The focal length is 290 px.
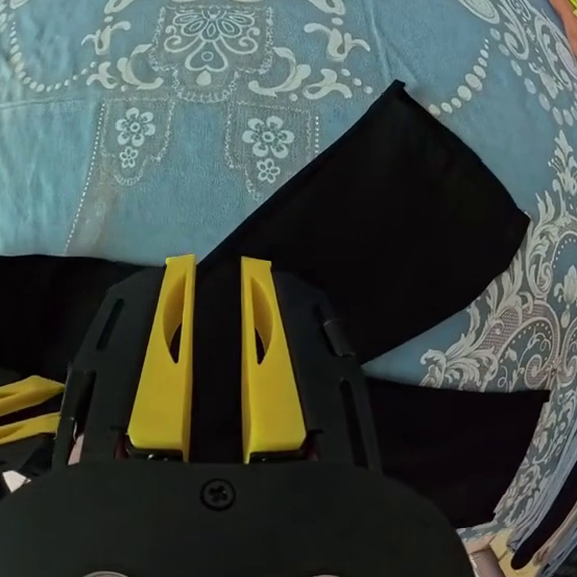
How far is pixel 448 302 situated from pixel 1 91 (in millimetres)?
505

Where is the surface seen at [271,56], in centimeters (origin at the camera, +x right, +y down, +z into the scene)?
(-0.4, -19.2, 20.0)

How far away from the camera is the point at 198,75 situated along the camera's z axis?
0.197m

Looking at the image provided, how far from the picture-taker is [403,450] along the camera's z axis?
226mm

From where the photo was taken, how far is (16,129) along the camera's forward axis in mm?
184

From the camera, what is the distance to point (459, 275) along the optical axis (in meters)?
0.224

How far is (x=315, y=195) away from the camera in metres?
0.211

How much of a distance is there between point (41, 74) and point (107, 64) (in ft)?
0.296

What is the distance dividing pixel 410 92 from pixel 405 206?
0.103 metres

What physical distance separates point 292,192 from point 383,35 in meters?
0.181

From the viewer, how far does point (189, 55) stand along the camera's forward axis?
0.636 feet

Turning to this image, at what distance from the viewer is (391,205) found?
0.215m

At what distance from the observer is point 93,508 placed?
0.036 meters

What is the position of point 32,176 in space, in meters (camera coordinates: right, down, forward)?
(-0.236, -0.106, 0.192)

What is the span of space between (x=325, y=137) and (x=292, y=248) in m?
0.090

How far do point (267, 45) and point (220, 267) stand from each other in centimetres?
19.5

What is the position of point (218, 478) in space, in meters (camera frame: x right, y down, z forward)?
(-0.011, 0.036, 0.048)

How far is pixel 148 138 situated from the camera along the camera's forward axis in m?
0.199
